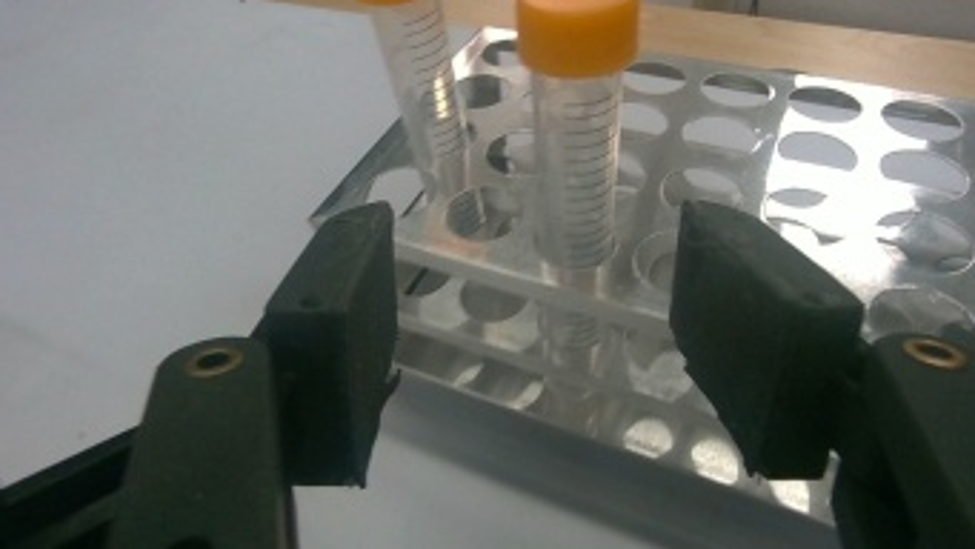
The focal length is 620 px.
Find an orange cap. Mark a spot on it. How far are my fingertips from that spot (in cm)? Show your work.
Where the fingertips would meet: at (540, 293), depth ≈ 11.2 cm
Orange cap: at (578, 7), depth ≈ 9.9 cm
Forward = object depth - fingertip depth = 9.9 - 11.2 = -1.3 cm
Right of the fingertips ≈ 0.5 cm
Down from the fingertips ≈ -4.7 cm
Distance = √(forward² + right² + down²) = √((-1.3)² + 0.5² + (-4.7)²) = 4.9 cm
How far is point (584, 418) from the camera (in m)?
0.172
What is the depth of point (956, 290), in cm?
12.2
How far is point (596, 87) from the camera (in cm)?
10.6
